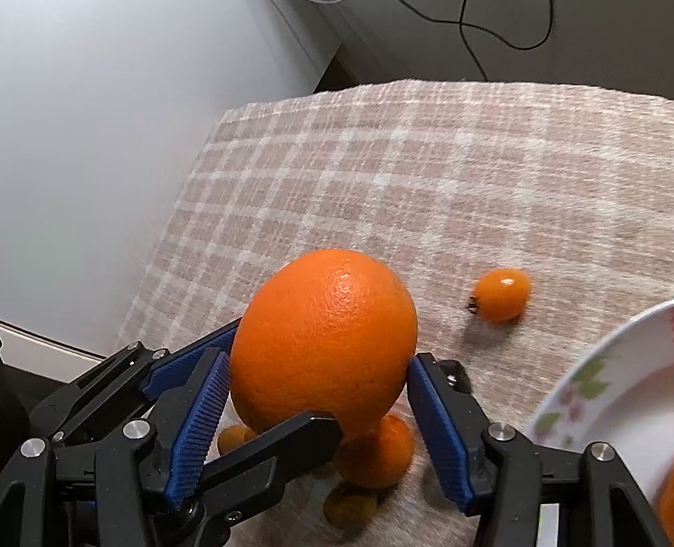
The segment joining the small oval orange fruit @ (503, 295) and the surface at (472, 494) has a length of 4 inches.
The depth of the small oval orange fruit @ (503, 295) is 6 inches.
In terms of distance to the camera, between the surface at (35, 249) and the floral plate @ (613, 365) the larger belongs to the surface at (35, 249).
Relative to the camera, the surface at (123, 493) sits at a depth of 2 inches.
